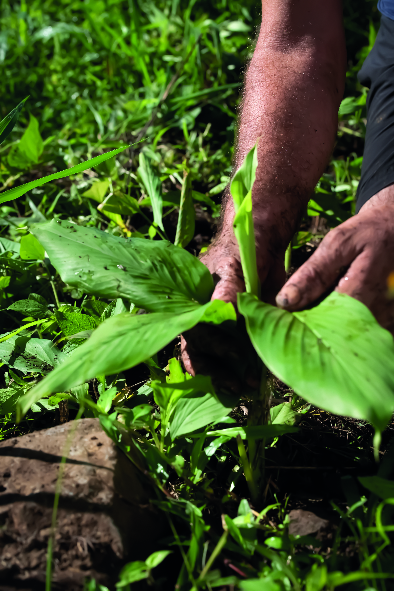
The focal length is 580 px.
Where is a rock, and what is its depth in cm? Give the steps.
Pixel: (305, 523)
Edge pixels: (290, 521), (329, 525)
Span in pixels = √((329 - 290)² + (525 - 521)²) = 39 px
Actual span ≈ 3.5 cm
Depth = focal length · actual span / span in pixels = 580 · 3.5 / 39 = 52.1 cm
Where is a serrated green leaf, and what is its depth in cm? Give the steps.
Pixel: (73, 321)
Edge pixels: (55, 317), (96, 326)
Span in pixels = √((96 - 55)² + (326 - 317)²) = 42 px
Actual span ≈ 4.8 cm
Depth = focal length · actual span / span in pixels = 580 · 4.8 / 42 = 66.3 cm
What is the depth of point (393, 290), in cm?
54.7
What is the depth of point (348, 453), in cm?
59.9
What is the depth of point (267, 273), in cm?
62.8
